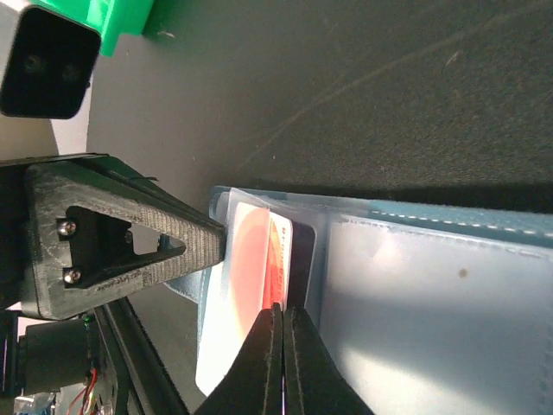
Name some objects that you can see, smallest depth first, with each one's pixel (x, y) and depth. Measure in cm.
- black card: [302, 244], 10.7 cm
- white and red card: [254, 277], 12.4 cm

